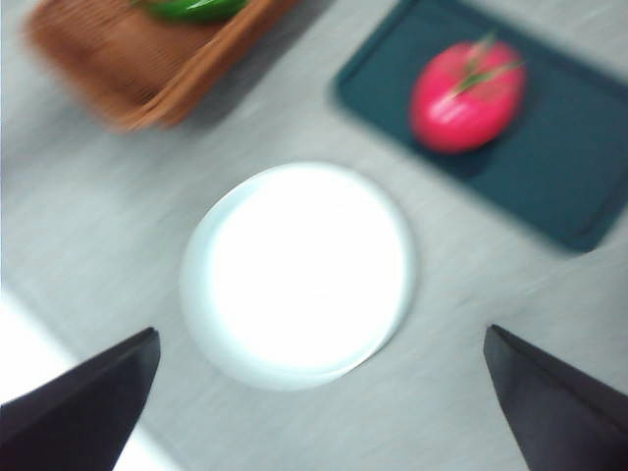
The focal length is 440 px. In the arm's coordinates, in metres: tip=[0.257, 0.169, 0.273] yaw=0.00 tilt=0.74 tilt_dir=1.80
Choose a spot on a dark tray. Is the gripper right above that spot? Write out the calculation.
Dark tray: pixel (556, 169)
Spot straight below the gripper: (381, 374)
Gap right in the picture ~ 0.151 m
Gap up in the picture ~ 0.163 m
Picture right, in the arm's axes = (cos(yaw), sin(yaw)) = (cos(0.00), sin(0.00)) = (1.000, 0.000)
Picture up, in the arm's axes = (-sin(yaw), cos(yaw)) = (0.000, 1.000)
Move = gap right * picture right + gap up * picture up = 0.151 * (1.000, 0.000) + 0.163 * (0.000, 1.000) = (0.151, 0.163) m
Target = tip + move = (0.257, 0.169) + (0.151, 0.163) = (0.408, 0.332) m
Distance to move = sqrt(0.151**2 + 0.163**2) = 0.222 m
Lined up (within 0.02 m)? 0.222 >= 0.02, so no
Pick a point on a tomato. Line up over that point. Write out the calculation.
Tomato: pixel (467, 93)
Spot straight below the gripper: (381, 374)
Gap right in the picture ~ 0.076 m
Gap up in the picture ~ 0.198 m
Picture right, in the arm's axes = (cos(yaw), sin(yaw)) = (cos(0.00), sin(0.00)) = (1.000, 0.000)
Picture up, in the arm's axes = (-sin(yaw), cos(yaw)) = (0.000, 1.000)
Move = gap right * picture right + gap up * picture up = 0.076 * (1.000, 0.000) + 0.198 * (0.000, 1.000) = (0.076, 0.198) m
Target = tip + move = (0.257, 0.169) + (0.076, 0.198) = (0.333, 0.367) m
Distance to move = sqrt(0.076**2 + 0.198**2) = 0.212 m
Lined up before the move (within 0.02 m)? 0.212 >= 0.02, so no
